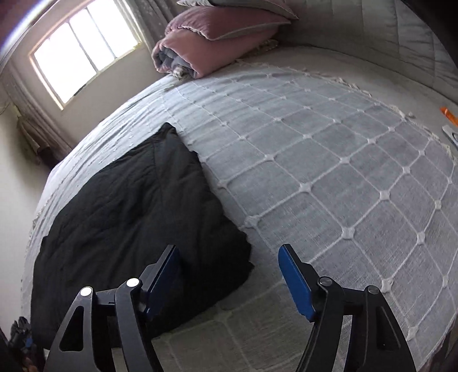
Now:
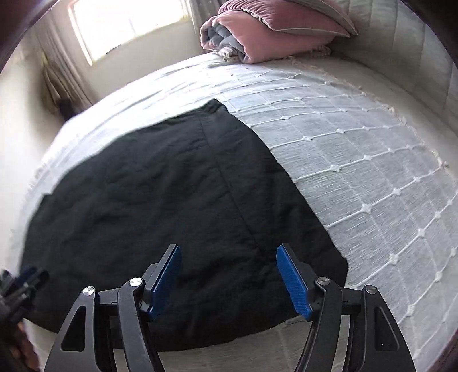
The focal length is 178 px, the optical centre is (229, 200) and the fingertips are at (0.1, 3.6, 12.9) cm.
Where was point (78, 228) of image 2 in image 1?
[71, 255]
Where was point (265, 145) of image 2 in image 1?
[200, 158]
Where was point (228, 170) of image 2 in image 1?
[166, 188]
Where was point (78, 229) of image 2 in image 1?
[71, 255]
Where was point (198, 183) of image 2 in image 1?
[149, 203]
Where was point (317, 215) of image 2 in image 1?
[247, 208]
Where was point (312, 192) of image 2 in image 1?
[243, 187]
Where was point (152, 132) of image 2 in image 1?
[118, 165]
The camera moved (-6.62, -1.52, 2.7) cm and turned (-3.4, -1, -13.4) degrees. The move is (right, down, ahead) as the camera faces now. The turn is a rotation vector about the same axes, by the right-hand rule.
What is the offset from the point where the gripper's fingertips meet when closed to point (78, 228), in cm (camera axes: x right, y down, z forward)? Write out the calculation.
Same point in image 1: (71, 255)
Lens distortion: too large to triangulate
Depth: about 18.6 cm
Right of the camera: about -21.9 cm
Down from the camera: about 4.1 cm
Offset = (right, down, depth) - fingertips = (-21.9, 4.1, 18.6) - (0.1, 3.6, 12.9) = (-22.0, 0.5, 5.7) cm
If I closed now, would that point be between the fingertips? no
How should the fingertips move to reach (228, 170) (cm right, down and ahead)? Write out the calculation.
Same point in image 1: (166, 188)
Lens distortion: small
Without the rotation = (166, 188) rotated by (3.4, 1, 13.4) degrees = (175, 164)
Shift in x = 175 - 228 = -53 px
Pixels from centre = 175 - 229 = -54 px
Depth = (focal length * move right - pixels from centre * move ahead) / shift = (178 * (-6.62) - (-54) * 2.7) / (-53) = (-1178.36 - (-145.8)) / (-53) = -1032.56 / (-53) = 19.5 cm
Right of the camera = (x - centre x) * depth / focal length = (228 - 229) * 19.5 / 178 = -0.1 cm
Down from the camera = (y - centre y) * depth / focal length = (170 - 200) * 19.5 / 178 = -3.3 cm
Offset = (right, down, depth) - fingertips = (-0.1, -3.3, 19.5) - (0.1, 3.6, 12.9) = (-0.2, -6.9, 6.6) cm
If I closed now, would that point be between the fingertips? no
